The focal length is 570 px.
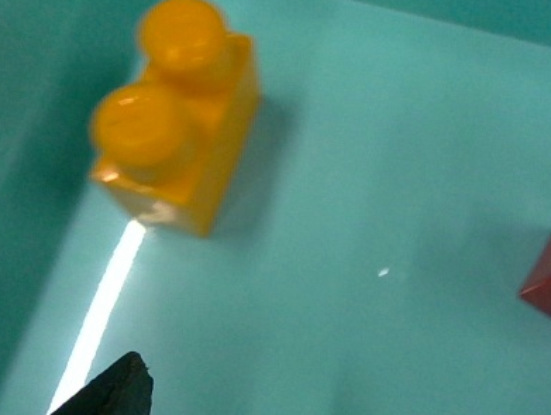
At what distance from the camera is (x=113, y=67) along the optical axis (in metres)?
0.224

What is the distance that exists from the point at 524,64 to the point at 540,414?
130mm

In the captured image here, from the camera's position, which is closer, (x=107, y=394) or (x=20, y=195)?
(x=107, y=394)

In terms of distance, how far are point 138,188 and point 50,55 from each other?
0.085m

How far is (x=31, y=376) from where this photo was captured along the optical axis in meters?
0.191

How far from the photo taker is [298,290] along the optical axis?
0.636 feet

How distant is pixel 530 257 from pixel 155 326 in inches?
5.18

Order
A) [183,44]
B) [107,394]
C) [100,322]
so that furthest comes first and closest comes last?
[100,322] → [183,44] → [107,394]

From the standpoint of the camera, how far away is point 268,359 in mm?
188

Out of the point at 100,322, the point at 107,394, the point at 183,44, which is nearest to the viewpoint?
the point at 107,394

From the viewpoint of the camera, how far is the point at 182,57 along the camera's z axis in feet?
0.529

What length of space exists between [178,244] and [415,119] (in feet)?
0.321

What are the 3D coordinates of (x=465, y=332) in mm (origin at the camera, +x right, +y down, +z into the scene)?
(64, 43, 186)

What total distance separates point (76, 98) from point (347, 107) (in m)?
0.101

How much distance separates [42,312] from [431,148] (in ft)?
0.484

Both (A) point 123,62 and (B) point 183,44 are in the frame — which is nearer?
(B) point 183,44

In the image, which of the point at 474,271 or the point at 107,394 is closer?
the point at 107,394

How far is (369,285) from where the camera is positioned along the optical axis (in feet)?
0.632

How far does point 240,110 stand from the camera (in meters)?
0.198

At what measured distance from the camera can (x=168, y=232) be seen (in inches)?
7.97

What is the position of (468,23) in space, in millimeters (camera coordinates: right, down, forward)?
(74, -71, 215)

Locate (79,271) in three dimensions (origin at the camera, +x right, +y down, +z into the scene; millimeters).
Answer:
(-67, 22, 200)

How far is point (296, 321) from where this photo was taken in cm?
19.1
